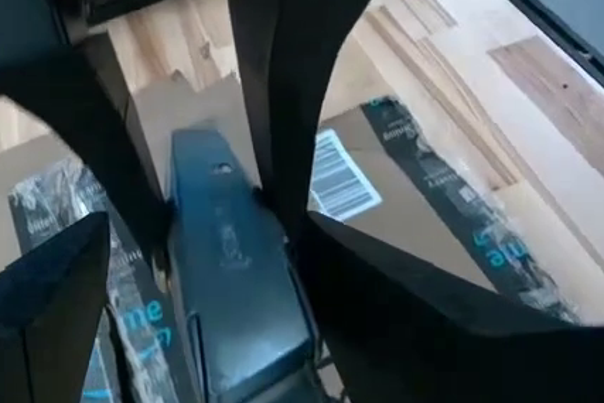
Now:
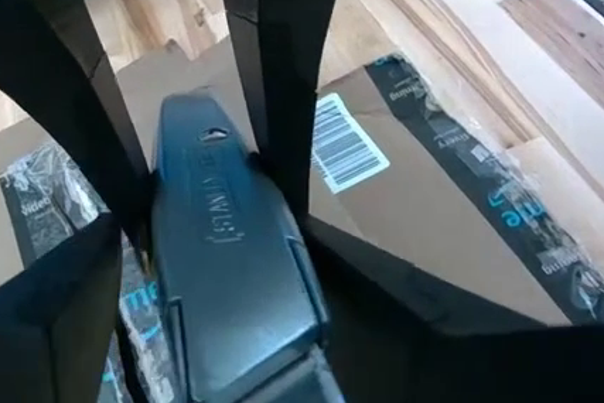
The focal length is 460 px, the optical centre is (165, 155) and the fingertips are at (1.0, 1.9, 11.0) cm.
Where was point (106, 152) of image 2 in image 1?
[128, 181]
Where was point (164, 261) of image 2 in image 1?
[179, 281]
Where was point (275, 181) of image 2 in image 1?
[277, 215]
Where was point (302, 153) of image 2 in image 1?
[301, 191]
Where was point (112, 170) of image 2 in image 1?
[133, 198]
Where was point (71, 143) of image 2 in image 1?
[101, 173]
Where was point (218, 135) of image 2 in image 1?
[226, 169]
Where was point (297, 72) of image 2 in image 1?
[301, 121]
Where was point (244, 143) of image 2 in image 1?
[248, 178]
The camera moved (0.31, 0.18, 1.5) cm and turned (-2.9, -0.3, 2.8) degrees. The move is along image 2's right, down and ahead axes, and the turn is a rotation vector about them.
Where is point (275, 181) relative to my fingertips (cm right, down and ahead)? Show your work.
Same point in image 1: (277, 215)
Lens distortion: small
Corrected for the turn = (277, 215) rotated by (2.9, 0.3, -2.8) degrees = (281, 186)
Disparity in x = 281 - 275 = 6 px, too small to triangulate
Estimated depth: about 10.6 cm
Right of the camera = (x - centre x) * depth / focal length = (275 - 165) * 10.6 / 460 = 2.5 cm
Down from the camera = (y - centre y) * depth / focal length = (181 - 155) * 10.6 / 460 = 0.6 cm
Offset = (right, down, depth) - fingertips = (2.5, 0.6, 10.6) - (1.0, 1.9, 11.0) = (1.5, -1.3, -0.4) cm
Between the fingers? maybe
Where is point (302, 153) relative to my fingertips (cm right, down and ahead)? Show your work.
Same point in image 1: (301, 191)
Lens distortion: small
Corrected for the turn = (301, 191) rotated by (2.9, 0.3, -2.8) degrees = (304, 161)
Disparity in y = 161 - 153 = 8 px, too small to triangulate
Estimated depth: about 10.3 cm
Right of the camera = (x - centre x) * depth / focal length = (302 - 165) * 10.3 / 460 = 3.1 cm
Down from the camera = (y - centre y) * depth / focal length = (153 - 155) * 10.3 / 460 = 0.0 cm
Offset = (right, down, depth) - fingertips = (3.1, 0.0, 10.3) - (1.0, 1.9, 11.0) = (2.1, -1.9, -0.7) cm
Between the fingers? no
